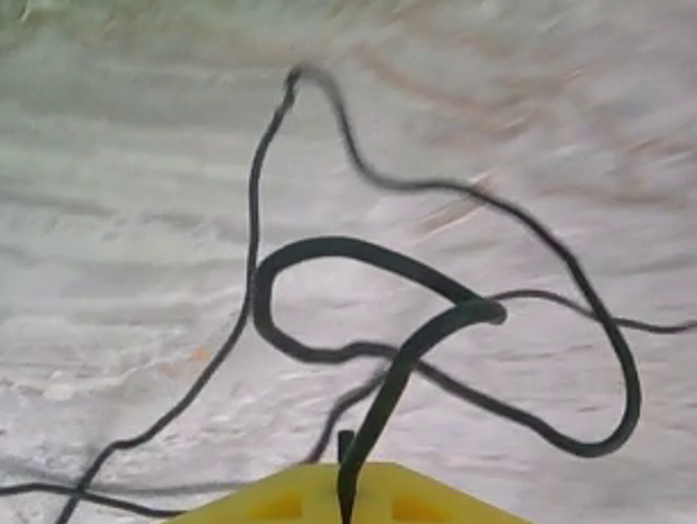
Operator: What is the depth value of the surface at (33, 12) (cm)?
Robot: From the look of it, the surface at (33, 12) is 20.4 cm from the camera.
Operator: What is the depth value of the surface at (613, 186) (cm)?
Robot: From the look of it, the surface at (613, 186) is 25.3 cm from the camera.
Operator: What is the depth value of the surface at (581, 78) (cm)?
Robot: From the look of it, the surface at (581, 78) is 25.1 cm from the camera.
Operator: What is the depth value of the surface at (158, 74) (cm)?
Robot: From the look of it, the surface at (158, 74) is 21.3 cm from the camera.
Operator: What is the depth value of the surface at (471, 21) (cm)?
Robot: From the look of it, the surface at (471, 21) is 24.0 cm from the camera.
